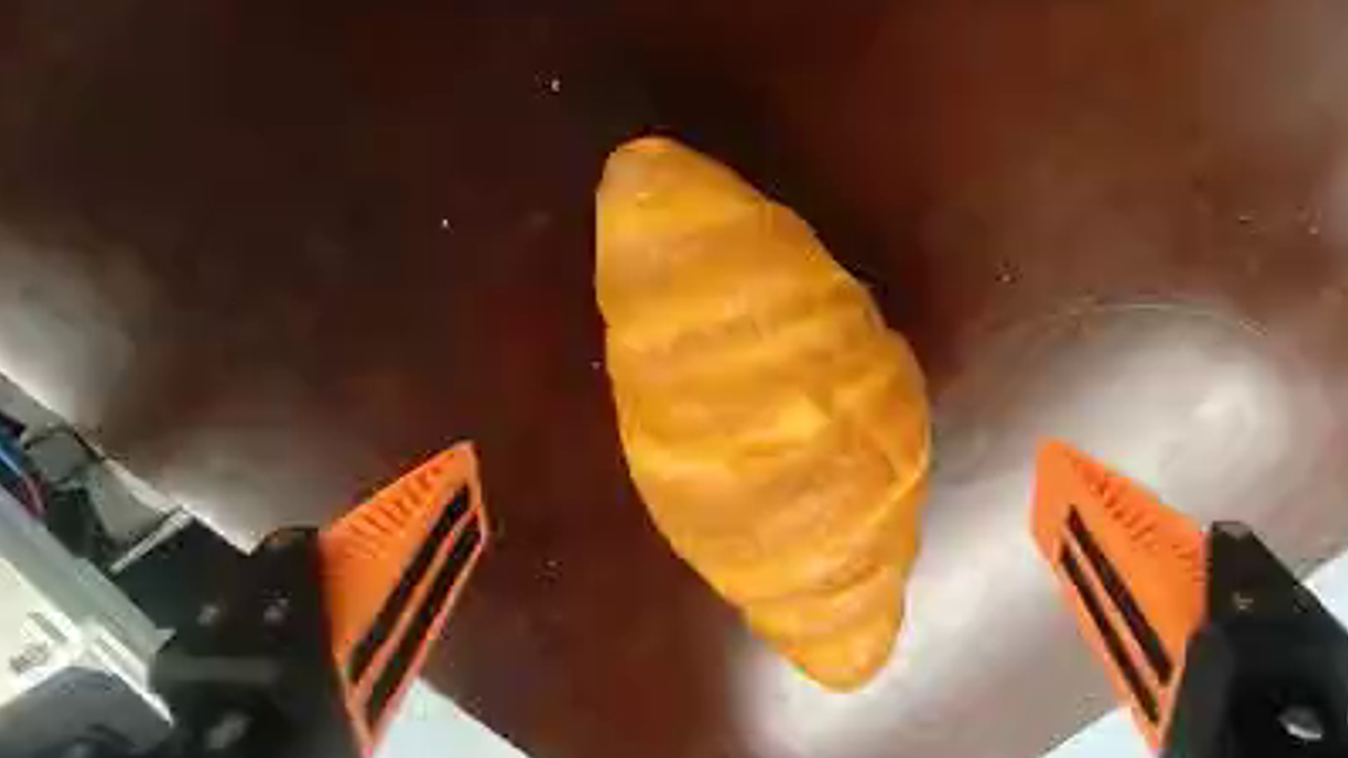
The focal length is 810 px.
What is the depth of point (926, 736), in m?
0.241
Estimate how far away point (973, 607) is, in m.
0.227
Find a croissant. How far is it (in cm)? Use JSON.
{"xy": [767, 390], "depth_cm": 16.1}
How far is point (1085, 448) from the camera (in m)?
0.212
